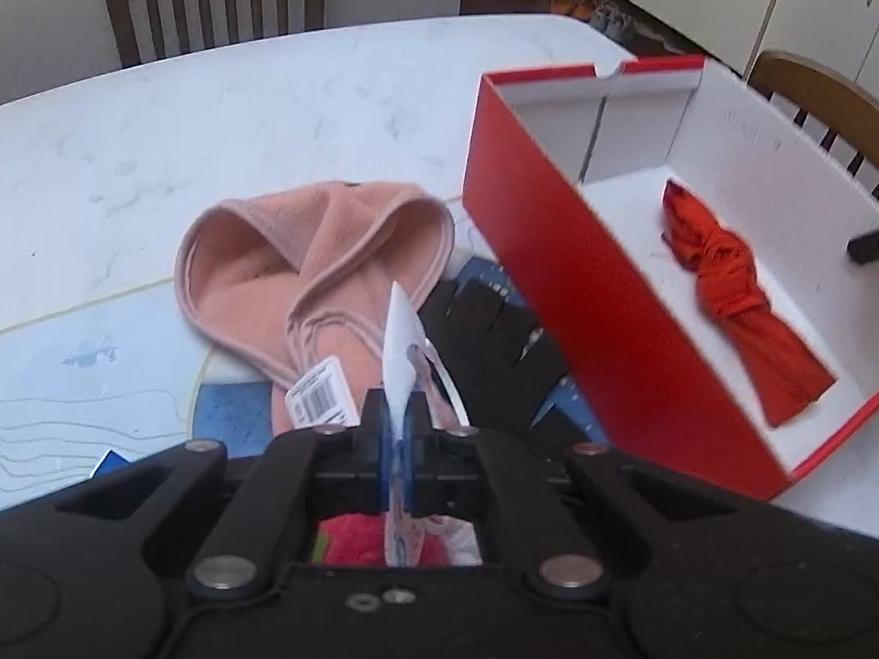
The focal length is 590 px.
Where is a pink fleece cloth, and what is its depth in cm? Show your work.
Location: (288, 278)
Edges: (196, 327), (435, 283)
Apparent size = √((435 − 196)² + (327 − 283)²) = 243 px
Real size ≈ 13.7 cm
Distance = focal length × real size ÷ apparent size = 590 × 13.7 ÷ 243 = 33.3 cm
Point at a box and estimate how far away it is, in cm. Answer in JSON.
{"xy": [690, 392], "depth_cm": 22.4}
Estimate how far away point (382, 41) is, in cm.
57.1
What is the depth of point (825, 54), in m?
1.476
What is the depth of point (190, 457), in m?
0.089
